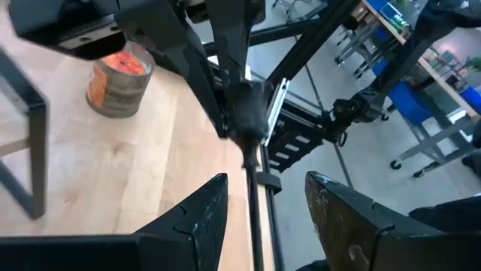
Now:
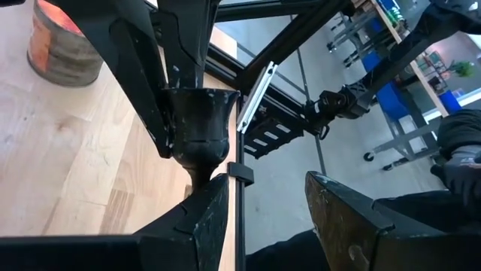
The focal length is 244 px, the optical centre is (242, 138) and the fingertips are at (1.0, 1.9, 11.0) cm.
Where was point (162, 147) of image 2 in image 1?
[220, 131]
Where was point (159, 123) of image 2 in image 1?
[217, 111]
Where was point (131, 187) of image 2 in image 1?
[175, 197]
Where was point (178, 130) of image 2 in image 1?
[230, 115]
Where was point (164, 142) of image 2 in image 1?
[222, 126]
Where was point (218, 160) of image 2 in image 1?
[261, 135]
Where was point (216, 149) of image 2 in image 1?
[260, 125]
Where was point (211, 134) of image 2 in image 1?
[255, 114]
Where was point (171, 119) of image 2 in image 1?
[225, 109]
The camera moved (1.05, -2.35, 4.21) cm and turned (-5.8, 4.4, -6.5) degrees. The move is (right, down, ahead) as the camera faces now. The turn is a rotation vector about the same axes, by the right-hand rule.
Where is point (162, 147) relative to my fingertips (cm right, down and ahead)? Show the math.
Same point in image 1: (220, 131)
Lens distortion: small
Corrected for the turn = (220, 131) rotated by (5.8, -4.4, 6.5) degrees = (203, 102)
Disparity in y = 102 - 147 = -45 px
Pixels from centre = 102 - 138 = -36 px
Depth = (focal length * move down - pixels from centre * move ahead) / disparity = (244 * (-2.35) - (-36) * 4.21) / (-45) = (-573.4 - (-151.56)) / (-45) = -421.84 / (-45) = 9.4 cm
Right of the camera = (x - centre x) * depth / focal length = (162 - 242) * 9.4 / 244 = -3.1 cm
Down from the camera = (y - centre y) * depth / focal length = (147 - 138) * 9.4 / 244 = 0.3 cm
From the fingertips = (right, down, depth) - fingertips = (-3.1, 0.3, 9.4) - (1.0, 1.9, 11.0) = (-4.1, -1.6, -1.6) cm
Would closing now pinch that exact spot? no
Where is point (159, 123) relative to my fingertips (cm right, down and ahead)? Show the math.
Same point in image 1: (217, 111)
Lens distortion: small
Corrected for the turn = (217, 111) rotated by (5.8, -4.4, 6.5) degrees = (202, 81)
Disparity in x = 202 - 159 = 43 px
Pixels from centre = 202 - 242 = -40 px
Depth = (focal length * move right - pixels from centre * move ahead) / disparity = (244 * 1.05 - (-40) * 4.21) / 43 = (256.2 - (-168.4)) / 43 = 424.6 / 43 = 9.9 cm
Right of the camera = (x - centre x) * depth / focal length = (159 - 242) * 9.9 / 244 = -3.4 cm
Down from the camera = (y - centre y) * depth / focal length = (123 - 138) * 9.9 / 244 = -0.6 cm
From the fingertips = (right, down, depth) - fingertips = (-3.4, -0.6, 9.9) - (1.0, 1.9, 11.0) = (-4.4, -2.5, -1.1) cm
Would closing now pinch that exact spot? no
